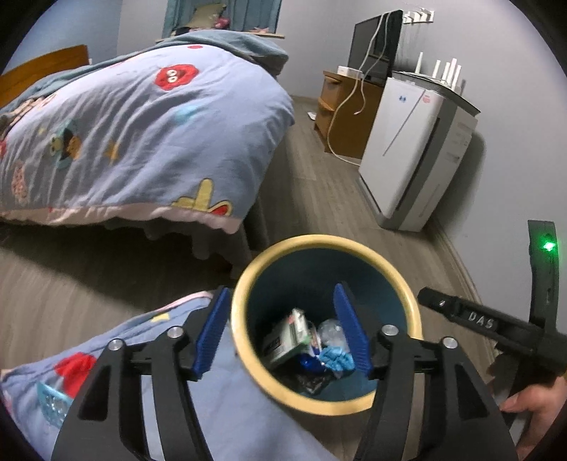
what depth is point x=428, y=115 at
Answer:
49.6 cm
camera to the white appliance at x=414, y=148 distance pls
Answer:
59.2 cm
How much farther into the scene does the bed at x=142, y=124 lie than point x=461, y=302?
Answer:
13.9 cm
So how far away from us is point x=190, y=57 in this picture?
Answer:
28.9 cm
